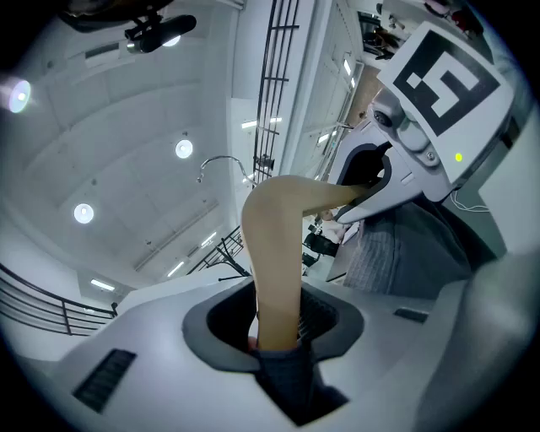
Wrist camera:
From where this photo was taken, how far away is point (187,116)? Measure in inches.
125.4 in
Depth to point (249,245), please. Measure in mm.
85 mm
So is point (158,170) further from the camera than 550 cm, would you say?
no
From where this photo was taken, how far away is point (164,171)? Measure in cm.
354.7 cm
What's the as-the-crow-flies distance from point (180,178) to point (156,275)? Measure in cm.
507.0 cm
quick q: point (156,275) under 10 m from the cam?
yes
